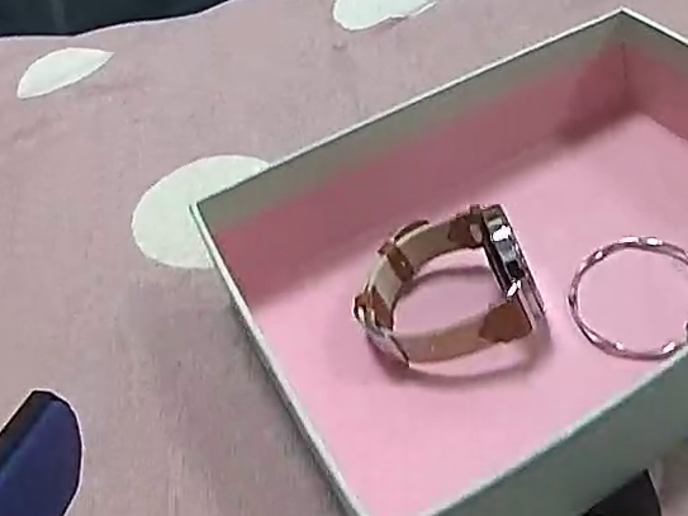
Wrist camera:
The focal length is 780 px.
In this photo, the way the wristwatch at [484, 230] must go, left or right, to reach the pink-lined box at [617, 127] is right.
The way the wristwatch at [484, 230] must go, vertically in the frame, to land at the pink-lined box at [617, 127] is up.
